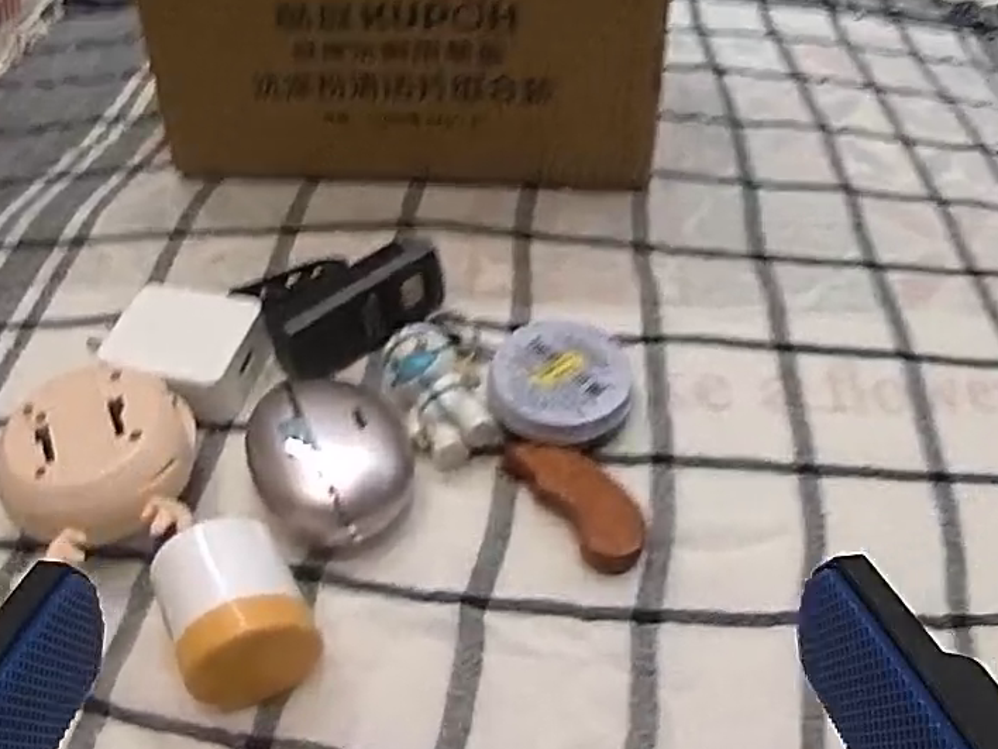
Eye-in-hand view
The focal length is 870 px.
Of the silver oval case at column 329, row 467 and the white adapter at column 181, row 344, the one in front from the camera's view is the silver oval case.
The round tin at column 557, row 387 is roughly 4.9 cm across.
In reality, the black charger at column 357, row 309 is 3.9 cm wide.
The estimated width of the silver oval case at column 329, row 467 is 4.9 cm.
Measured from the camera, the farther of the open cardboard box at column 413, row 6 and the round beige toy at column 99, row 457 is the open cardboard box.
In the comparison between the black charger at column 357, row 309 and the white-and-orange jar at column 237, row 612, the closer to the camera is the white-and-orange jar.
